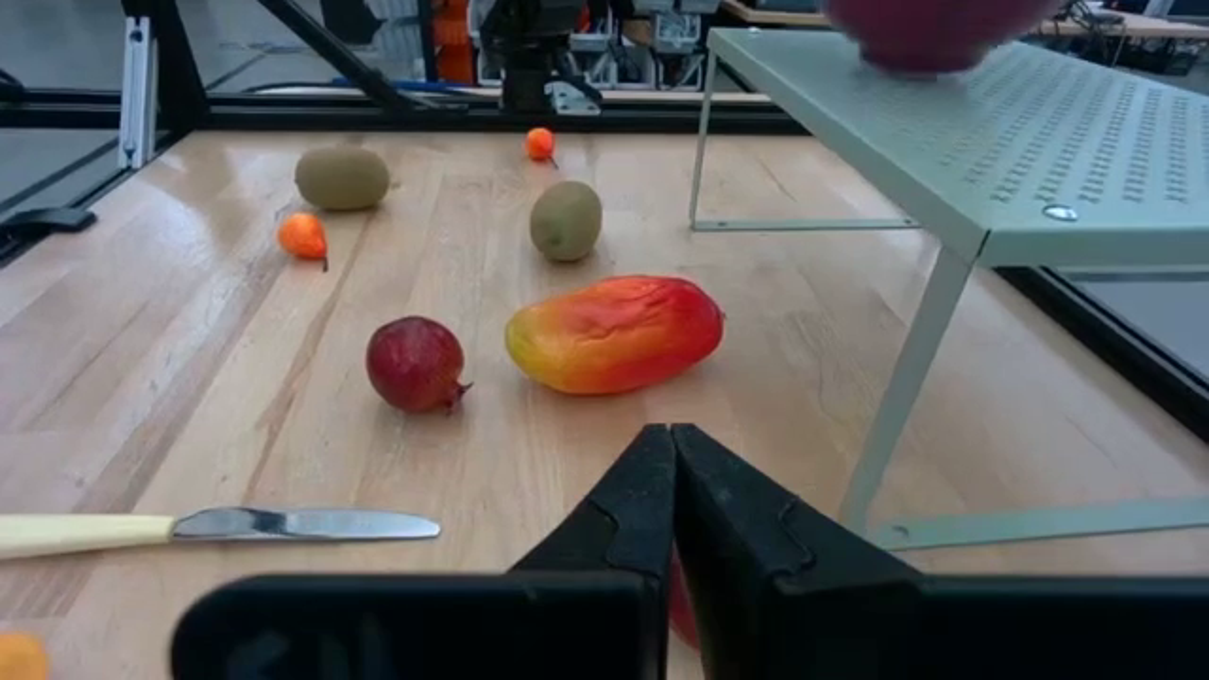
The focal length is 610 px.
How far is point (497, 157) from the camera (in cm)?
63.4
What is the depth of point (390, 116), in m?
0.678
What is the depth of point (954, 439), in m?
0.327
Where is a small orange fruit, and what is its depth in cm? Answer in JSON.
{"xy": [299, 235], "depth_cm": 43.8}
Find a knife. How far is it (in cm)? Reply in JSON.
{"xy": [34, 535], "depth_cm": 24.4}
